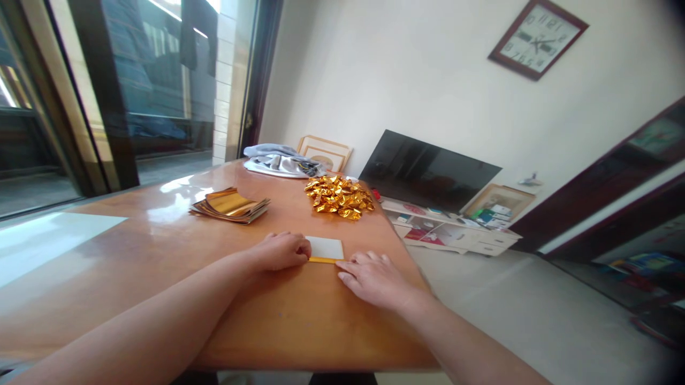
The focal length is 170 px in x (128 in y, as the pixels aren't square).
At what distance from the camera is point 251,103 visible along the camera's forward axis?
1168 mm

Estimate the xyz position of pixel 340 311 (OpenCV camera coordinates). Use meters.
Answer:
(-0.007, 0.259, 0.292)

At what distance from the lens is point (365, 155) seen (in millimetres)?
2458

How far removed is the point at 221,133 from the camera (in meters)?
1.307

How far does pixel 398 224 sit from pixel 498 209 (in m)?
1.398

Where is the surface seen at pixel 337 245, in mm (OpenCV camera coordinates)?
(-19, 171, 461)

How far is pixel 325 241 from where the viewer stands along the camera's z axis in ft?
1.509

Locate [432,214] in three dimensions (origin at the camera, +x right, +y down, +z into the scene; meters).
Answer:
(0.915, 0.240, 1.773)

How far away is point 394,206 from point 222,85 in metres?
1.773

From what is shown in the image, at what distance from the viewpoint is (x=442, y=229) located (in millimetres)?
1882

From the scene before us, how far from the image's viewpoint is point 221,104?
3.886 feet

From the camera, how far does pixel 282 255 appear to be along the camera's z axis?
11.72 inches

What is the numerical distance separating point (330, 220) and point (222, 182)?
1.481 meters

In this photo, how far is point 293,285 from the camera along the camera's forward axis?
0.330 m

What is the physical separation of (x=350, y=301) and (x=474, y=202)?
2385 millimetres

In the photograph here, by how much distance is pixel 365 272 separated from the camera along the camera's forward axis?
1.017 ft

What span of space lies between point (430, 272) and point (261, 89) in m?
2.565
